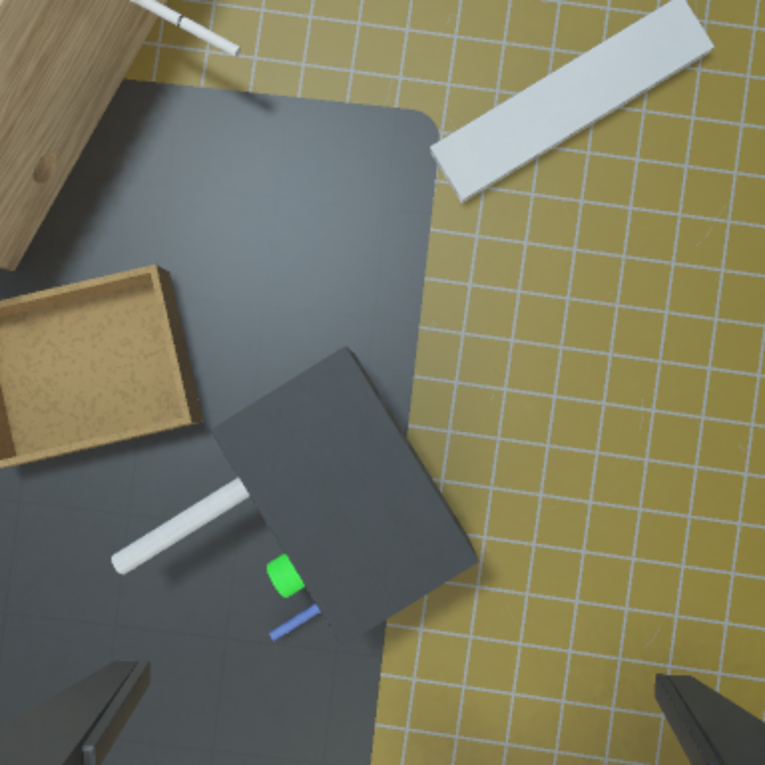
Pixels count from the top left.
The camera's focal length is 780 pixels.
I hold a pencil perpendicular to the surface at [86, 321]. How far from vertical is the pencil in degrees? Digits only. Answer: 0
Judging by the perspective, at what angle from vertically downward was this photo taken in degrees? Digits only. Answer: 3
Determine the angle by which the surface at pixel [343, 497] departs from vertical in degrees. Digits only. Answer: 90
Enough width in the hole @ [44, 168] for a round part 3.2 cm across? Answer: nope
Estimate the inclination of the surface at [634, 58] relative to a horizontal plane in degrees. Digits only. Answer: 0
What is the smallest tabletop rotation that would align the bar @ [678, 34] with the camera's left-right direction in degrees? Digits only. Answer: 31
